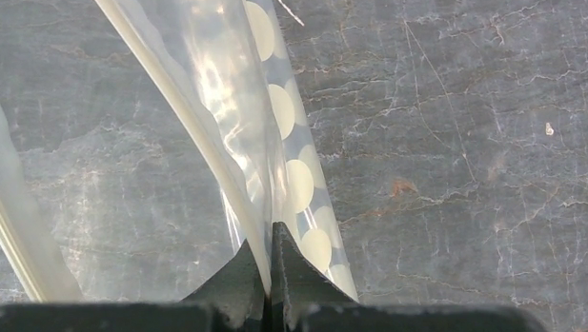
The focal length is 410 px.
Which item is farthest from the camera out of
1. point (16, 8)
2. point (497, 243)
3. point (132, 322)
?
point (497, 243)

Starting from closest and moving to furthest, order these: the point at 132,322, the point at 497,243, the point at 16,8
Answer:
1. the point at 132,322
2. the point at 16,8
3. the point at 497,243

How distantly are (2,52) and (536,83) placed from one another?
377 mm

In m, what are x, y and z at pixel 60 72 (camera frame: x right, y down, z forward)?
(-0.155, -0.062, 0.267)

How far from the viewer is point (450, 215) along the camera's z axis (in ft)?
0.996

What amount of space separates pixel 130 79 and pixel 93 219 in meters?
0.097

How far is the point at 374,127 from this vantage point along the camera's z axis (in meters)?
0.298

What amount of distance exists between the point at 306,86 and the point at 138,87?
0.114 m

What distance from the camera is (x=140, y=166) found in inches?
10.70

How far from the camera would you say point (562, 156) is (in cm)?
32.0

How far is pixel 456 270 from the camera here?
0.302m

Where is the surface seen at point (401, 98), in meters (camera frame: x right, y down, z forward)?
(0.077, -0.048, 0.302)

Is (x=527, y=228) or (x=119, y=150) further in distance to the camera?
(x=527, y=228)

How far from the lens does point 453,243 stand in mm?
303

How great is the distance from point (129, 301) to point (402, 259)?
0.629 ft

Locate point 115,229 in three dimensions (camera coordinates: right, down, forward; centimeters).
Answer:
(-11.9, 4.3, 26.7)

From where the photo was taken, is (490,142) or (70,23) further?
(490,142)

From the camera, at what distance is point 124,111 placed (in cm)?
27.2

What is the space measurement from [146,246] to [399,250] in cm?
17.7

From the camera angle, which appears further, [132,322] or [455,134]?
[455,134]

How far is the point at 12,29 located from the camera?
0.866 feet

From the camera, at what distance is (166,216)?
0.273 m

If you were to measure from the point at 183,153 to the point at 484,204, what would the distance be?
22.0 centimetres
